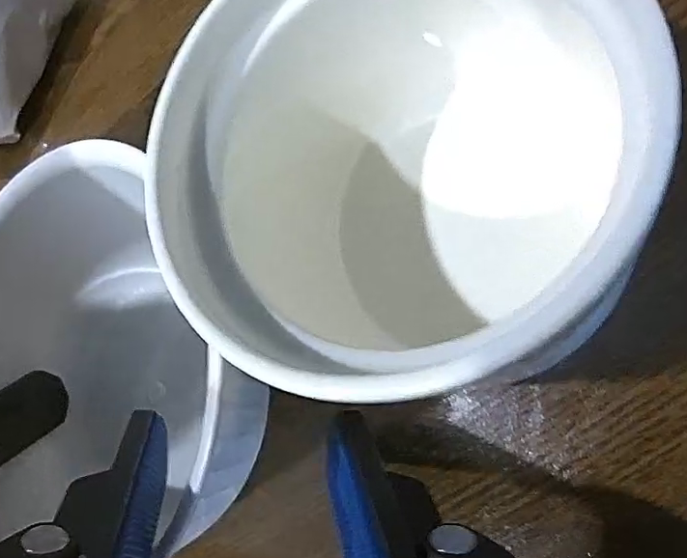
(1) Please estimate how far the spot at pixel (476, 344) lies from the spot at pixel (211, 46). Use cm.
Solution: They're about 7.2 cm apart.
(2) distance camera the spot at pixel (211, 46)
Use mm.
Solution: I'd estimate 102 mm.
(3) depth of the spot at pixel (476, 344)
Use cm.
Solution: About 6.9 cm.
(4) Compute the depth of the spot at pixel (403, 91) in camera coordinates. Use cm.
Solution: Roughly 12.8 cm.
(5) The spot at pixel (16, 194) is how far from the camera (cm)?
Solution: The depth is 14.5 cm.
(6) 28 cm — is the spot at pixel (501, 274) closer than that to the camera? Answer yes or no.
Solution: yes
